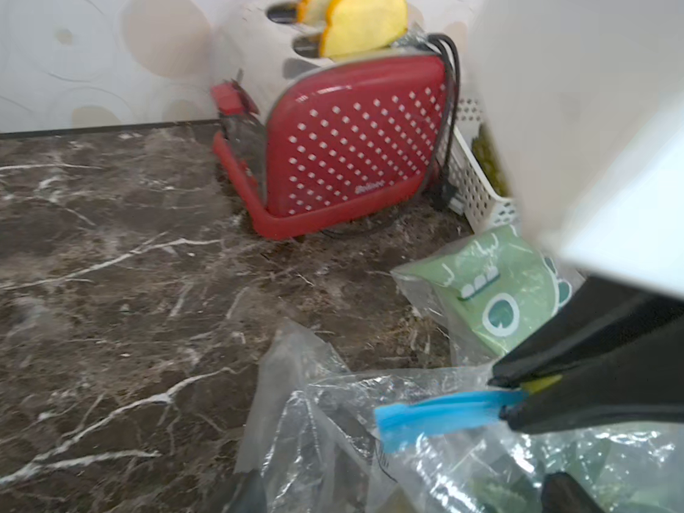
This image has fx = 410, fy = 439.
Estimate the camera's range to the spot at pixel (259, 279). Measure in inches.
It's about 19.0 in away.
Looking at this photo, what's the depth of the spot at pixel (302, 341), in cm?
I'd estimate 43.9 cm.
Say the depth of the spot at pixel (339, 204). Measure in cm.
Estimated at 51.3 cm.
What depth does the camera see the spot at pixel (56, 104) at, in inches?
23.6 in.
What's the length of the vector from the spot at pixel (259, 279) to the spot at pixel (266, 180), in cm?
Looks like 10.4 cm.
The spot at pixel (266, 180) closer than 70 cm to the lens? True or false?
True
